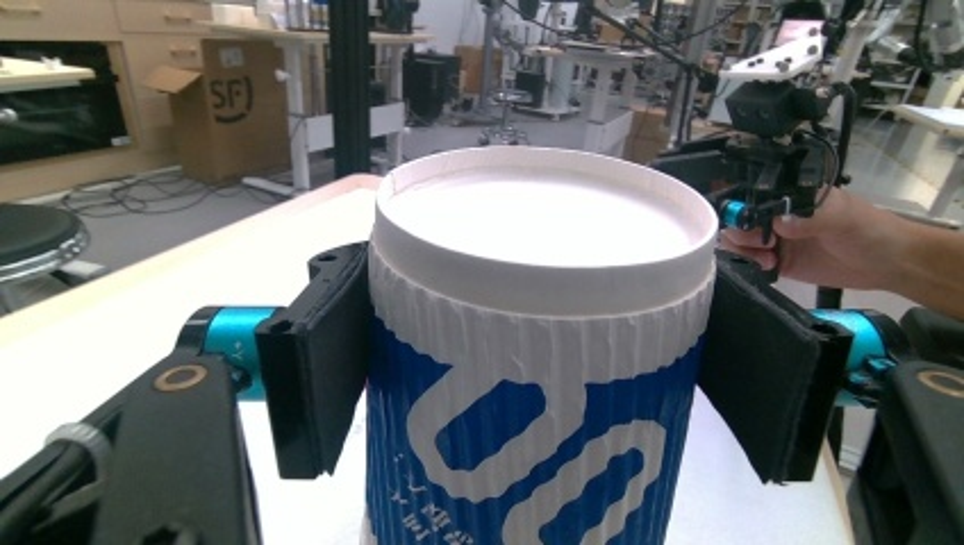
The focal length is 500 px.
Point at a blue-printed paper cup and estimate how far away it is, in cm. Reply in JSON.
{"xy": [539, 260], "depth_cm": 7.1}
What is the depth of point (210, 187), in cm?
238.2
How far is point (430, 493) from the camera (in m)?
0.082
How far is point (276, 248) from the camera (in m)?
0.478
